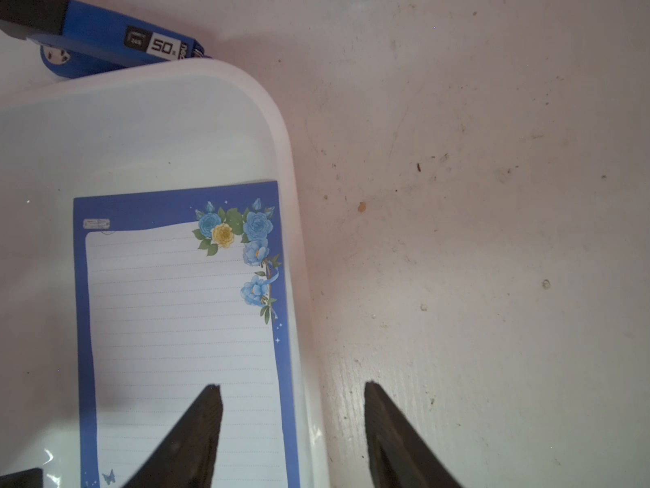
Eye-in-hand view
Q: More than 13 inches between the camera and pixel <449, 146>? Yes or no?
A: no
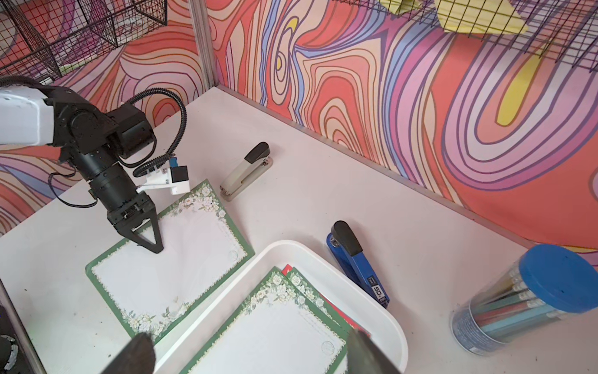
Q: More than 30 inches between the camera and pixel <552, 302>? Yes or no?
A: no
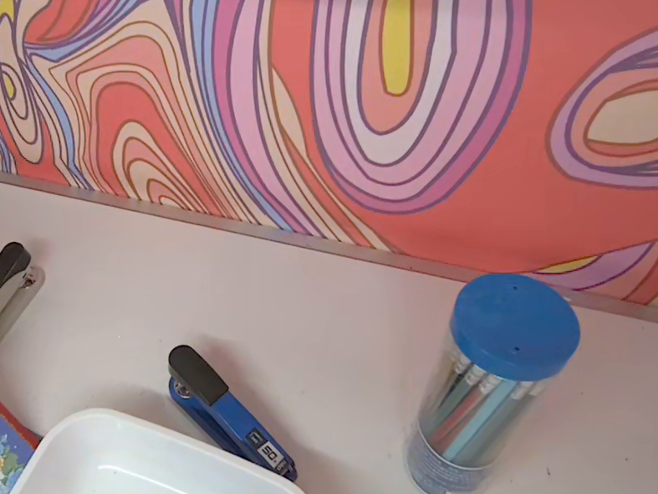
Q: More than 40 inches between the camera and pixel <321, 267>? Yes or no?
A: no
